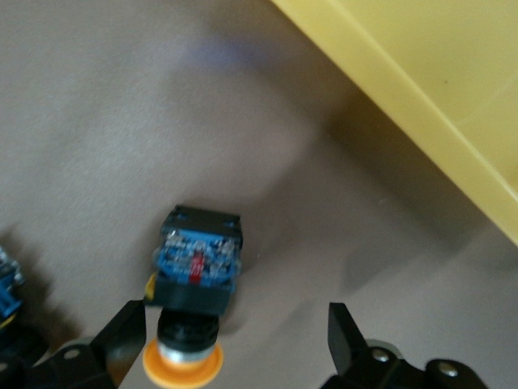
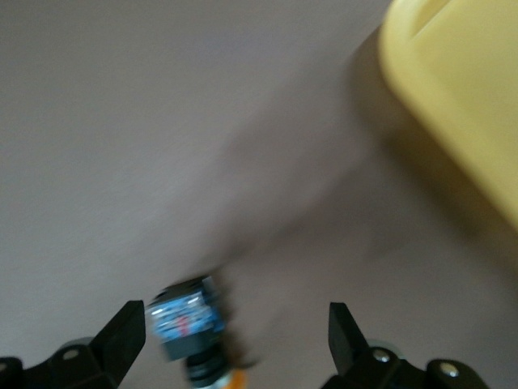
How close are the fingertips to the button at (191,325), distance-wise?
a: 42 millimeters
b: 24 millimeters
a: 42 millimeters
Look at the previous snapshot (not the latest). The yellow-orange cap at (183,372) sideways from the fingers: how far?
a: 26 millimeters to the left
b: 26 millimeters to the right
a: 26 millimeters to the left
